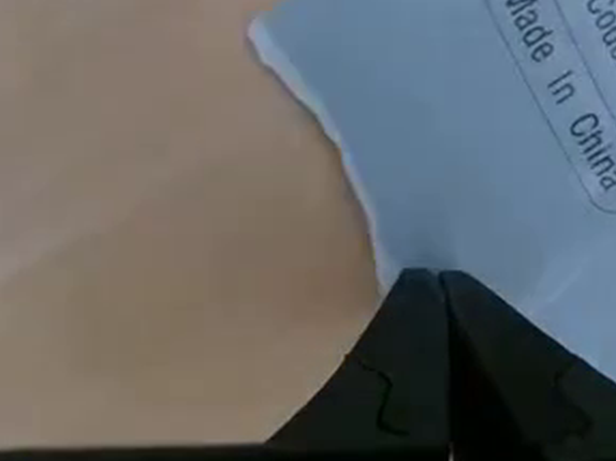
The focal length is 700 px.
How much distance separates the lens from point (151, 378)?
11.2 cm

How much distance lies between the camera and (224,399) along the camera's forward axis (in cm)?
11.7

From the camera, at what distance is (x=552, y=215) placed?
122 millimetres

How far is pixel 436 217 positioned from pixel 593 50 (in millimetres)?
40

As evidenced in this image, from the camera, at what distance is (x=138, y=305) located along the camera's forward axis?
0.355 feet

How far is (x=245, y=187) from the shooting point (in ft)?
0.351

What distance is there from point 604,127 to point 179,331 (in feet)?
0.266

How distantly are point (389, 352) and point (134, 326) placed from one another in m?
0.048

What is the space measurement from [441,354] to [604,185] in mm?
67

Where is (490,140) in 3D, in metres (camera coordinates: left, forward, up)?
(-0.031, 0.115, 0.015)

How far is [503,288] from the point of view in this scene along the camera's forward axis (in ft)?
0.408

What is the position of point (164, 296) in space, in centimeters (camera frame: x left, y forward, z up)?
(2.1, 10.9, -1.0)

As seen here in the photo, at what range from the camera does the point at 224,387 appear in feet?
0.382

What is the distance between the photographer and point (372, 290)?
119mm

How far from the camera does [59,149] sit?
0.321ft

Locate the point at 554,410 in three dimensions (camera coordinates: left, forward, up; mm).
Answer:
(-22, 62, -16)
